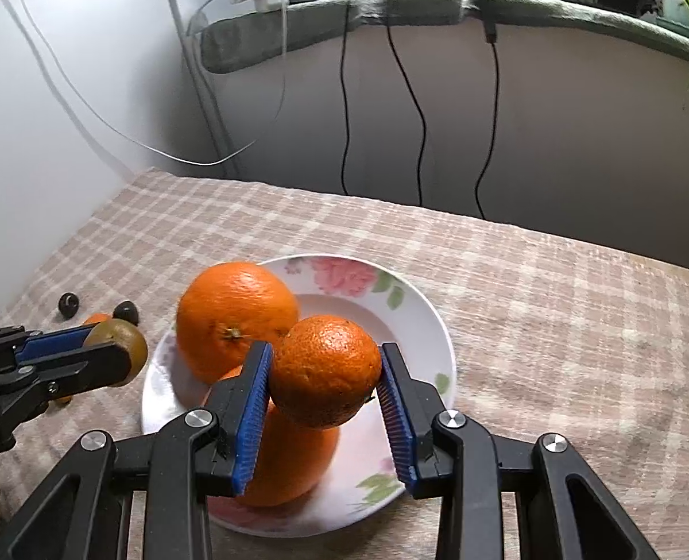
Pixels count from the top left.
Query: For the log: distance between the spot at pixel (x=364, y=130) and the spot at pixel (x=271, y=282)? Give it in centimeters. Just the number.
Result: 32
Query: The spot at pixel (x=439, y=266) vs the spot at pixel (x=364, y=130), which is nearer the lens?
Result: spot at pixel (x=439, y=266)
Query: Which is the more faraway one, the spot at pixel (x=236, y=538) or the spot at pixel (x=343, y=66)?
Result: spot at pixel (x=343, y=66)
Query: What is the depth separation between the spot at pixel (x=271, y=282) and the spot at pixel (x=22, y=254), the farther of the two? Give it in centimeters. Just the number.
Result: 15
